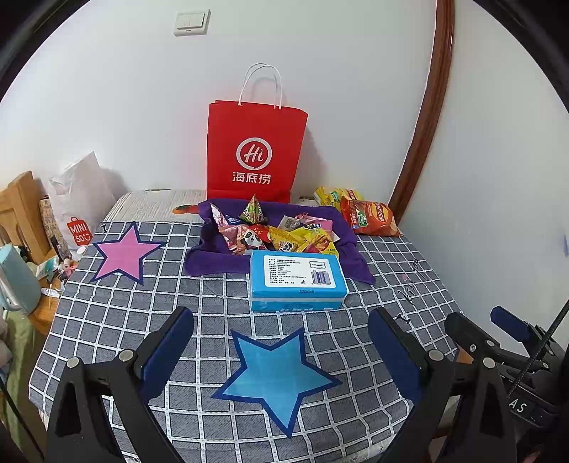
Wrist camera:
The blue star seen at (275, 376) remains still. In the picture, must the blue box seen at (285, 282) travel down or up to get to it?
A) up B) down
B)
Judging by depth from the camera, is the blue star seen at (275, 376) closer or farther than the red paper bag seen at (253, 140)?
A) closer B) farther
A)
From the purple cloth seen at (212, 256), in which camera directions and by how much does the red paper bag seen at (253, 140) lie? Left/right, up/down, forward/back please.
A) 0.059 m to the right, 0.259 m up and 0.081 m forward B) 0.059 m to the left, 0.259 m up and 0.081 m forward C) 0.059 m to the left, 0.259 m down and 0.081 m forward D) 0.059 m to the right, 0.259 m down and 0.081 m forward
A)
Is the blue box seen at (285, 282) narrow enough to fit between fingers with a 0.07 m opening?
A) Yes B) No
B)
